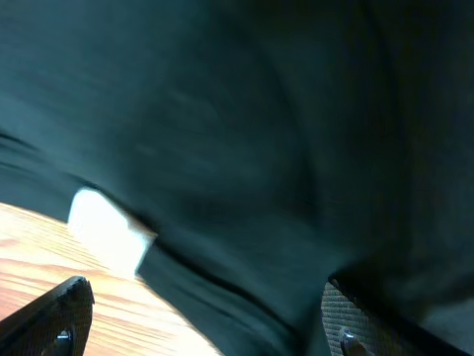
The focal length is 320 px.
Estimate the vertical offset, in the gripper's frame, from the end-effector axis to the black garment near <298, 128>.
up by 38 millimetres
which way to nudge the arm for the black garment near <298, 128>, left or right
right
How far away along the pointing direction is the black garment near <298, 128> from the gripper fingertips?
about 44 millimetres
